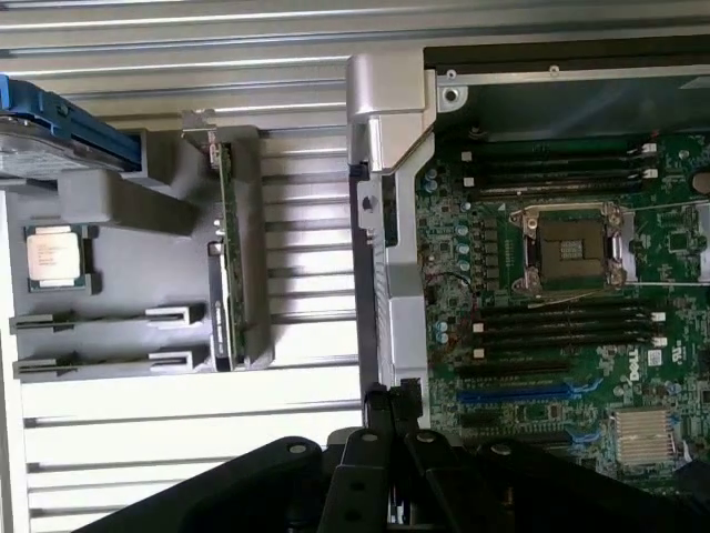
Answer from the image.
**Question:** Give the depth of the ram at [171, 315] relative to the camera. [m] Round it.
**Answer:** 0.35m.

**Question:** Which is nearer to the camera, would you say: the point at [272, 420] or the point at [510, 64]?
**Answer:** The point at [510, 64].

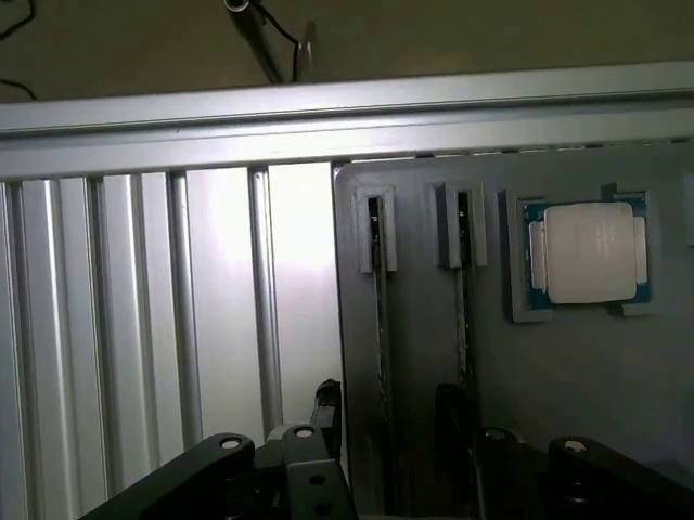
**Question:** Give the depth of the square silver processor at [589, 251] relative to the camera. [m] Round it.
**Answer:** 0.18m.

